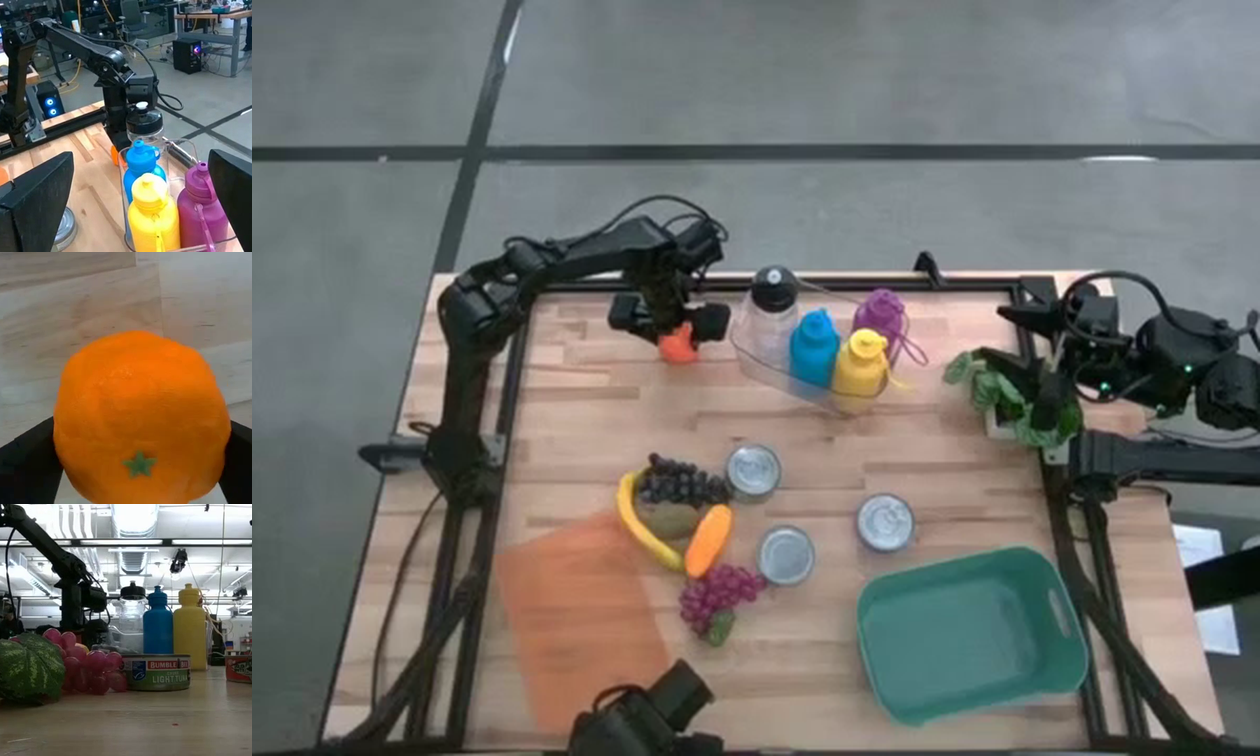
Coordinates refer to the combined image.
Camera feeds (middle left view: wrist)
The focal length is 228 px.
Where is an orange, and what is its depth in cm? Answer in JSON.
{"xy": [143, 420], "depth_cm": 7.2}
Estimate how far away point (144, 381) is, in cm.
7.1
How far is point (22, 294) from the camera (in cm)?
9.9
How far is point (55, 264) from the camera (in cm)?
9.5
